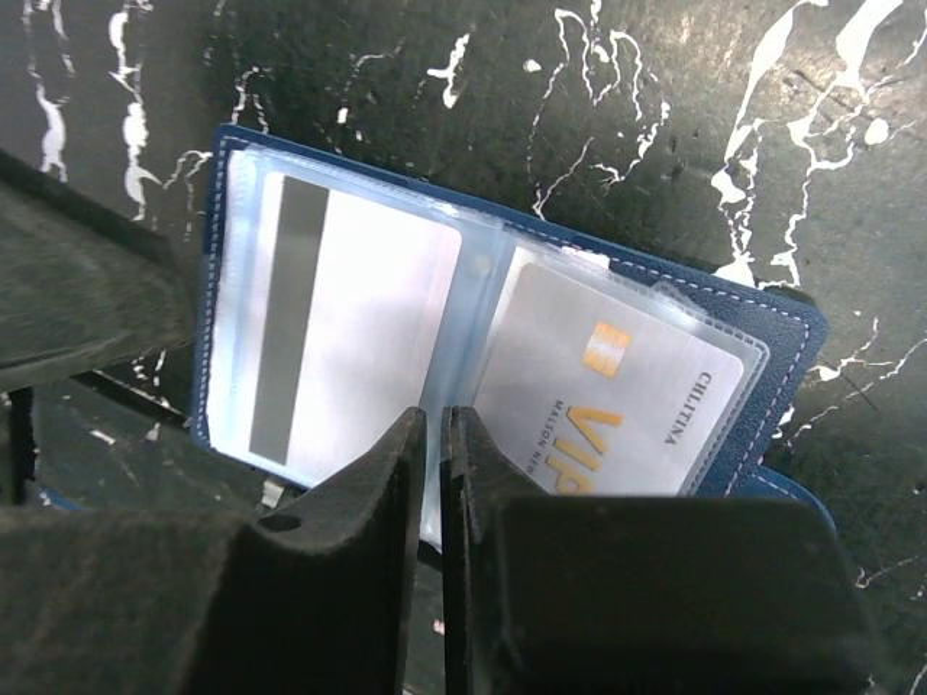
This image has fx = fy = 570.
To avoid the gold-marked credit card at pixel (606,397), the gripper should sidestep left.
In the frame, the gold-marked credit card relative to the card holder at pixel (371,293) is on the right.
